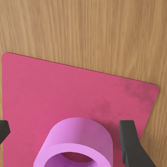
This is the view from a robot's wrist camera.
[request] How far must the fingertips go to be at the roll of tape located at [77, 141]? Use m.
[reply] About 0.086 meters
